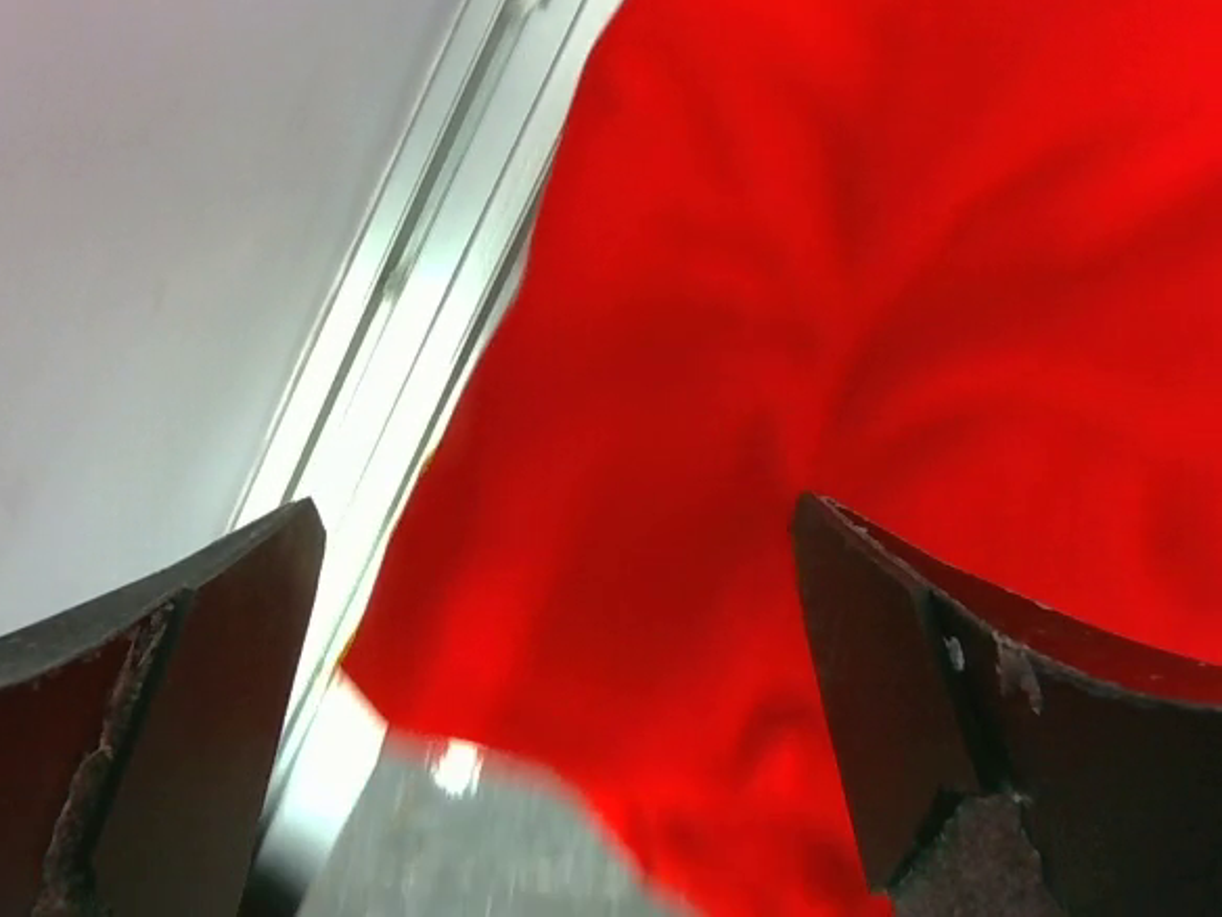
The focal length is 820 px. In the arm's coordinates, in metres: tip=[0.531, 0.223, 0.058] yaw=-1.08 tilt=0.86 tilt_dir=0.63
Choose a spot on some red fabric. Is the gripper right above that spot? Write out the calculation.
Red fabric: pixel (879, 237)
Spot straight below the gripper: (587, 493)
Error right in the picture: about 0.066 m
Error up in the picture: about 0.059 m
Picture right, in the arm's axes = (cos(yaw), sin(yaw)) = (cos(-1.08), sin(-1.08)) = (0.471, -0.882)
Picture up, in the arm's axes = (-sin(yaw), cos(yaw)) = (0.882, 0.471)
Move = error right * picture right + error up * picture up = 0.066 * (0.471, -0.882) + 0.059 * (0.882, 0.471) = (0.083, -0.030) m
New position = tip + move = (0.531, 0.223) + (0.083, -0.030) = (0.614, 0.193) m
Length of the move = sqrt(0.083^2 + (-0.030)^2) = 0.088 m
Lined up (within 0.02 m)? 0.088 >= 0.02, so no
